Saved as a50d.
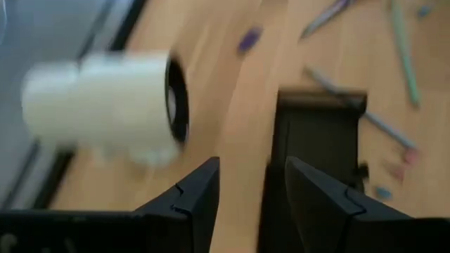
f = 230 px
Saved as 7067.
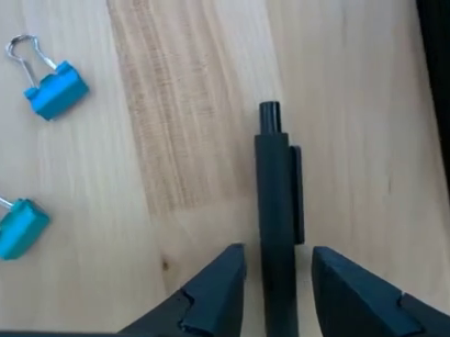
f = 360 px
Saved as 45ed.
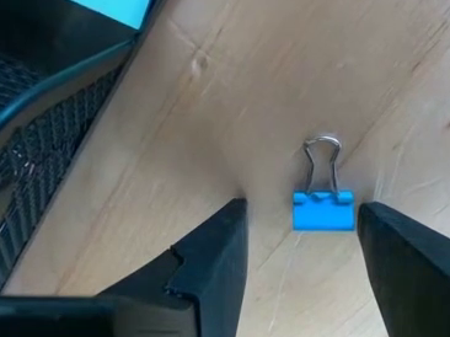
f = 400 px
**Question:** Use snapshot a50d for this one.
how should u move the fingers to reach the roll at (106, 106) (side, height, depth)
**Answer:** Left 0.127 m / up 0.002 m / forward 0.116 m

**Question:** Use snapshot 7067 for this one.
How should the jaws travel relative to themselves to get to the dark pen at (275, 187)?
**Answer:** Right 0.000 m / up 0.028 m / back 0.010 m

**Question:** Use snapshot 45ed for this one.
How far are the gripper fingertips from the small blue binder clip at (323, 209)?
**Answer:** Approximately 0.008 m

